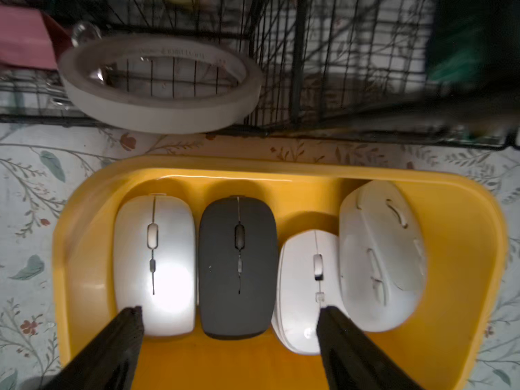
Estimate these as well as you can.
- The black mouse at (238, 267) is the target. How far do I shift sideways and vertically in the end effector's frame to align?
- right: 0.8cm; down: 3.0cm
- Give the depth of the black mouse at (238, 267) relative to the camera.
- 15.9cm
